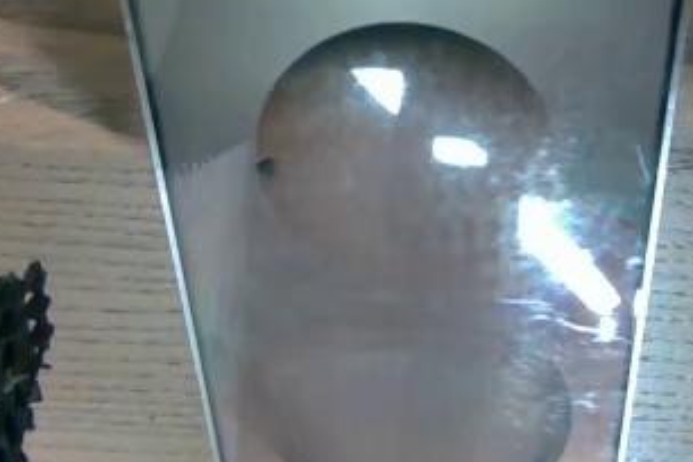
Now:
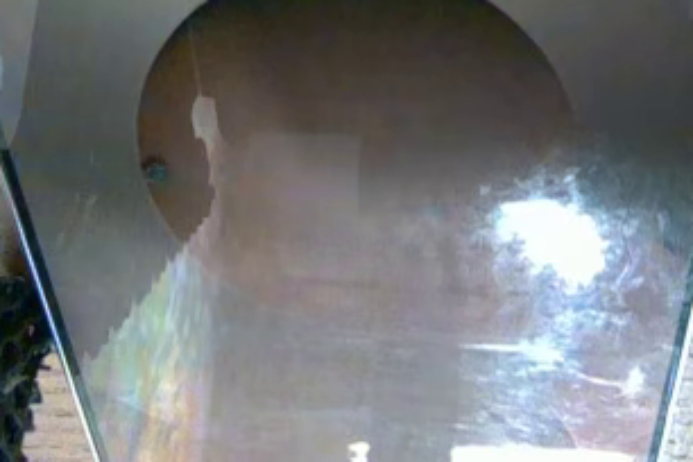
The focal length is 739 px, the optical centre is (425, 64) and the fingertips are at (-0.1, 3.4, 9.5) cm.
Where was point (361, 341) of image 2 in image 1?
[406, 296]
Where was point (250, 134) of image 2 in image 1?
[333, 142]
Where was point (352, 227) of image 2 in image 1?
[400, 208]
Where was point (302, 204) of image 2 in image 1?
[366, 191]
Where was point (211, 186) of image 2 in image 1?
[304, 178]
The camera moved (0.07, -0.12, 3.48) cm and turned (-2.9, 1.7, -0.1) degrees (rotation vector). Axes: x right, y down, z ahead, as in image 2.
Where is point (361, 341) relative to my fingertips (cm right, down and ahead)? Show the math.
Match in image 1: (406, 296)
Lens distortion: small
Without the rotation = (406, 296) rotated by (2.9, -1.7, 0.1) degrees = (384, 256)
Shift in y = 256 - 341 = -85 px
Pixels from centre = 256 - 64 = 192 px
Depth = (focal length · move down - pixels from centre · move ahead) / shift = (739 · (-0.12) - 192 · 3.48) / (-85) = (-88.68 - 668.16) / (-85) = -756.84 / (-85) = 8.9 cm
Right of the camera = (x - centre x) · depth / focal length = (361 - 425) · 8.9 / 739 = -0.8 cm
Down from the camera = (y - centre y) · depth / focal length = (341 - 64) · 8.9 / 739 = 3.3 cm
From the fingertips = (right, down, depth) - fingertips = (-0.8, 3.3, 8.9) - (-0.1, 3.4, 9.5) = (-0.7, -0.1, -0.6) cm
Between the fingers? yes
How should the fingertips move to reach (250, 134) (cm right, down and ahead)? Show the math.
Match in image 1: (333, 142)
Lens distortion: small
Without the rotation = (333, 142) rotated by (2.9, -1.7, 0.1) degrees = (311, 104)
Shift in x = 311 - 250 = 61 px
Pixels from centre = 311 - 425 = -114 px
Depth = (focal length · move right - pixels from centre · move ahead) / shift = (739 · 0.07 - (-114) · 3.48) / 61 = (51.73 - (-396.72)) / 61 = 448.45 / 61 = 7.4 cm
Right of the camera = (x - centre x) · depth / focal length = (250 - 425) · 7.4 / 739 = -1.8 cm
Down from the camera = (y - centre y) · depth / focal length = (134 - 64) · 7.4 / 739 = 0.7 cm
From the fingertips = (right, down, depth) - fingertips = (-1.8, 0.7, 7.4) - (-0.1, 3.4, 9.5) = (-1.7, -2.7, -2.1) cm
Between the fingers? no
